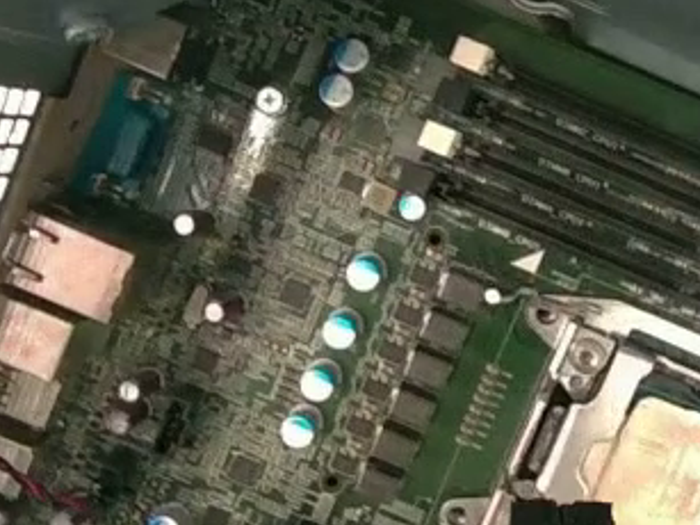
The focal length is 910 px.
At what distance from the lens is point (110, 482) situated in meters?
0.232

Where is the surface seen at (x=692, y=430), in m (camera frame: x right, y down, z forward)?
(0.082, 0.041, 0.211)

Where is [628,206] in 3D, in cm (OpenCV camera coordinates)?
(6.7, -1.3, 21.2)

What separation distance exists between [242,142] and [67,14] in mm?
77

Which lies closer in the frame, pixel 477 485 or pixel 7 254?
pixel 7 254

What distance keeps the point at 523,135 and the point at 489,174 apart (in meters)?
0.012

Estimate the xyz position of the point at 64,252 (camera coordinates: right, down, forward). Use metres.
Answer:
(-0.060, -0.003, 0.205)

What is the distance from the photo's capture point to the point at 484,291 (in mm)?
218

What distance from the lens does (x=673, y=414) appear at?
8.32 inches

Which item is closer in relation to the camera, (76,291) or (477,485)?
(76,291)

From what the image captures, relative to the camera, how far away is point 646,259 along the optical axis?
214 millimetres

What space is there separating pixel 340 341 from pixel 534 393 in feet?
0.161

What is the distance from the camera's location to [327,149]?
22.3 centimetres

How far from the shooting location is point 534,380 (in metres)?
0.222

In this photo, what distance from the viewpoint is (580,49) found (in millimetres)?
207

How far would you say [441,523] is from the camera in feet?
0.754

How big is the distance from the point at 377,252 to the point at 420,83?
42 mm

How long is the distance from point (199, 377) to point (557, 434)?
0.292 ft

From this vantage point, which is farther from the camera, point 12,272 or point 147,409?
point 147,409

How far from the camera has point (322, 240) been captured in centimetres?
22.6
